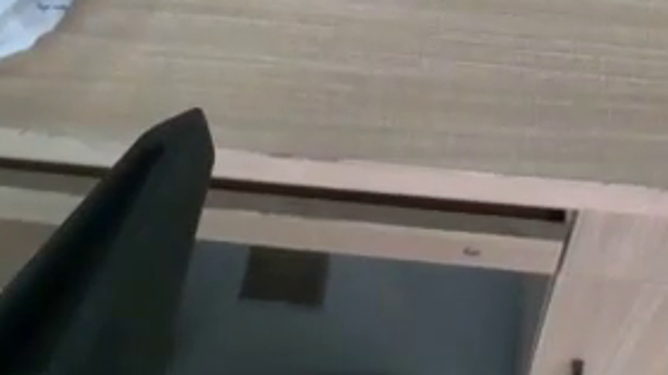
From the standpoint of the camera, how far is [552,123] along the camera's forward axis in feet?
1.280

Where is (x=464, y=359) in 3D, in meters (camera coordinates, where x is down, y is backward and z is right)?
(0.234, -1.050, 0.180)

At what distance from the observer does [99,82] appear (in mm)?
431

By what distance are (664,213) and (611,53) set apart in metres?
0.093

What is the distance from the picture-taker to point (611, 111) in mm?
390

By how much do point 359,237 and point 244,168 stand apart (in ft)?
0.356

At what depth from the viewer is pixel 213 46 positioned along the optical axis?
43.6 centimetres

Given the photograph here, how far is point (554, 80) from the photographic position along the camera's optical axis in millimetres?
403

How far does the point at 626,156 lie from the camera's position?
14.80 inches

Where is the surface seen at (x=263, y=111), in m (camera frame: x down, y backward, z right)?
(-0.040, -0.413, -0.035)

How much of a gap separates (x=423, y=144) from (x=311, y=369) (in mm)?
728

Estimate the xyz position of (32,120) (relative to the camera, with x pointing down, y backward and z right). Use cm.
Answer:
(-3.5, -42.5, -15.2)

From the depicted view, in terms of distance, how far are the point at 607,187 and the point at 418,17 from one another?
143mm

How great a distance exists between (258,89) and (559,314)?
0.298 m

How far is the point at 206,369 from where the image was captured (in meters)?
1.085

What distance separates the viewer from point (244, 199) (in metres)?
0.488

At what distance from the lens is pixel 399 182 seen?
0.405 m

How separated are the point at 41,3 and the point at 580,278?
1.205ft
